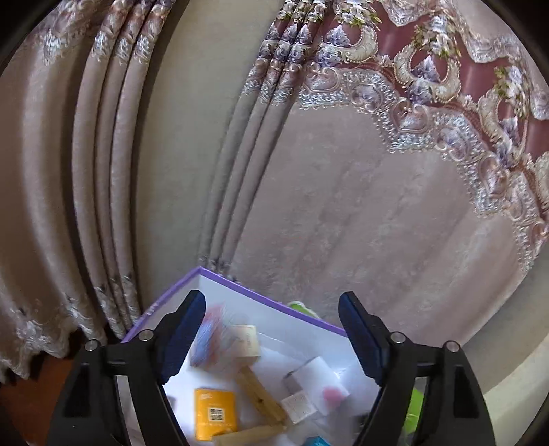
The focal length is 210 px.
is the patterned curtain located at [343, 206] behind the orange packet located at [214, 412] depth-wise
Reply YES or NO.
Answer: YES
Pixel [319, 255] closer than pixel [351, 121]? Reply YES or NO.
Answer: NO
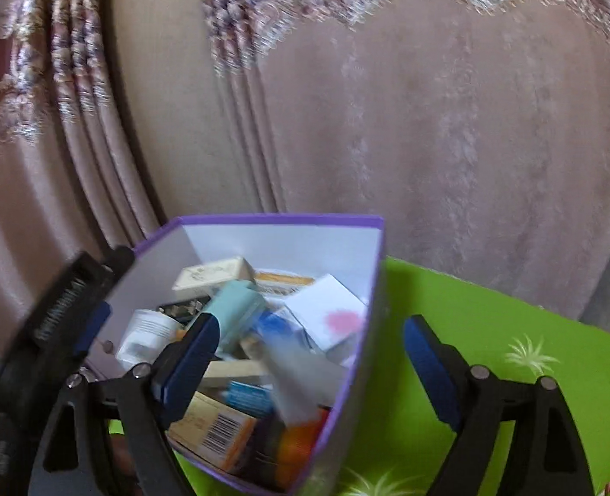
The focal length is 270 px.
is pixel [247, 145] behind pixel [305, 295] depth-wise
Reply YES or NO.
Answer: YES
The green tablecloth located at [503, 323] closer than pixel [212, 78]? Reply YES or NO.
Answer: YES
